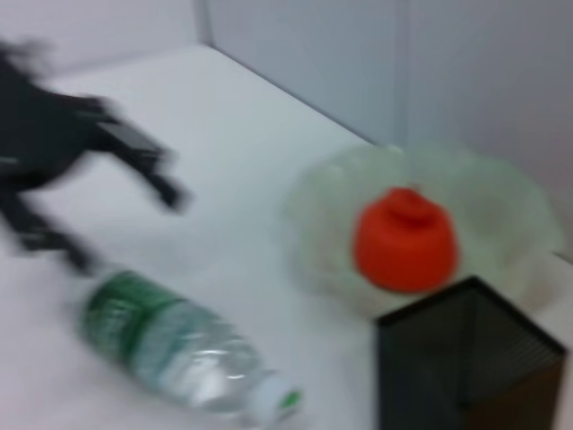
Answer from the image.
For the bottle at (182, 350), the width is 56 millimeters.
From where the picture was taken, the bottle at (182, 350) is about 415 millimeters away.
